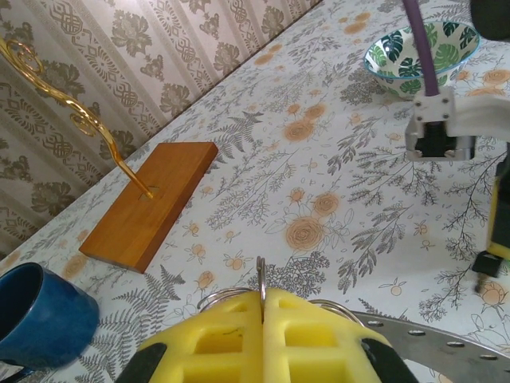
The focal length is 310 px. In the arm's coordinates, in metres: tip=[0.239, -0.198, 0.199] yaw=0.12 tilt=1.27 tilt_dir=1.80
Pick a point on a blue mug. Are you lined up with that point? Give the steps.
Blue mug: at (49, 317)
Where the gripper would land, going straight down: below the image
Offset right in the image ≈ -0.260 m
Offset up in the image ≈ 0.084 m
Image right, in the arm's axes = (cos(yaw), sin(yaw)) = (cos(0.12), sin(0.12)) = (0.993, 0.120)
Image up, in the arm's axes = (-sin(yaw), cos(yaw)) = (-0.120, 0.993)
Move = offset right × image right + offset up × image up = -0.260 × (0.993, 0.120) + 0.084 × (-0.120, 0.993) = (-0.268, 0.052) m
Goal = tip + move = (0.239, -0.198) + (-0.268, 0.052) = (-0.029, -0.146) m
Length of the move = √((-0.268)² + 0.052²) = 0.273 m
Lined up (within 0.02 m)? 0.273 ≥ 0.02, so no
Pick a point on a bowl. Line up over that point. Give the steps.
Bowl: at (392, 60)
Where the gripper would land, going straight down: below the image
Offset right in the image ≈ 0.143 m
Offset up in the image ≈ 0.381 m
Image right, in the arm's axes = (cos(yaw), sin(yaw)) = (cos(0.12), sin(0.12)) = (0.993, 0.120)
Image up, in the arm's axes = (-sin(yaw), cos(yaw)) = (-0.120, 0.993)
Move = offset right × image right + offset up × image up = 0.143 × (0.993, 0.120) + 0.381 × (-0.120, 0.993) = (0.096, 0.395) m
Goal = tip + move = (0.239, -0.198) + (0.096, 0.395) = (0.335, 0.197) m
Length of the move = √(0.096² + 0.395²) = 0.406 m
Lined up before moving (within 0.02 m)? 0.406 ≥ 0.02, so no
